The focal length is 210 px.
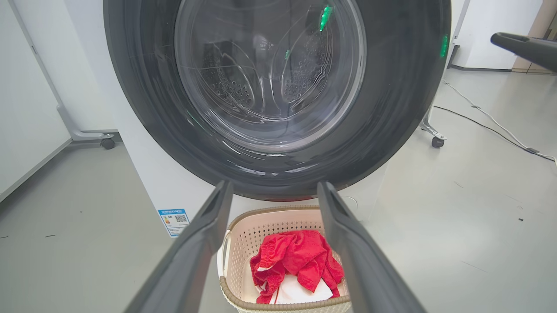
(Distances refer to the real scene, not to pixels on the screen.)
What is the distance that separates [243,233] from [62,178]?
0.913 metres

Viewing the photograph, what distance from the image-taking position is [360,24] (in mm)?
335

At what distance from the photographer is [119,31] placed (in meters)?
0.289

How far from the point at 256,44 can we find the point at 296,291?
1.616 ft

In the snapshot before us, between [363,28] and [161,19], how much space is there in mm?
314

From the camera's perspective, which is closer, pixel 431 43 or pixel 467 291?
pixel 431 43

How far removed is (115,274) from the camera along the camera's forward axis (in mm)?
530

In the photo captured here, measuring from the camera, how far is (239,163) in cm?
42.6

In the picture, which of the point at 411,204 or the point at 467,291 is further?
the point at 411,204

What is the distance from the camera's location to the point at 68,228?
2.131ft

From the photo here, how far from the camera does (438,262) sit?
557mm

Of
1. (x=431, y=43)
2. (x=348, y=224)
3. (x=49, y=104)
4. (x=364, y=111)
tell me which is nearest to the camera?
(x=348, y=224)

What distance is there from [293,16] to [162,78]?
0.243 meters

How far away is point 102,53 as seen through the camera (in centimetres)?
32.7

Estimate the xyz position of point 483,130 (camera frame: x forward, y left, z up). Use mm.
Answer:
(1242, -1239, 239)

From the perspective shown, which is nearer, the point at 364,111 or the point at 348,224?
the point at 348,224

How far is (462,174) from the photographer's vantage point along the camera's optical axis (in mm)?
878

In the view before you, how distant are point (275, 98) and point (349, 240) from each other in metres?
0.400

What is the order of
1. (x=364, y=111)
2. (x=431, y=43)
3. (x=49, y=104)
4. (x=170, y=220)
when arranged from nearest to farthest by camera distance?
1. (x=431, y=43)
2. (x=364, y=111)
3. (x=170, y=220)
4. (x=49, y=104)

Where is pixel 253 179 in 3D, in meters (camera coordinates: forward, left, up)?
(0.434, 0.053, -0.022)

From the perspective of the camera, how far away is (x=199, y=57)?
0.372m

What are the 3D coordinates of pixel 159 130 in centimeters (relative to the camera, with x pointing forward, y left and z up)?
(37.3, 21.2, 6.9)

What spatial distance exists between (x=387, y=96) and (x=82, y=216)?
0.954 m
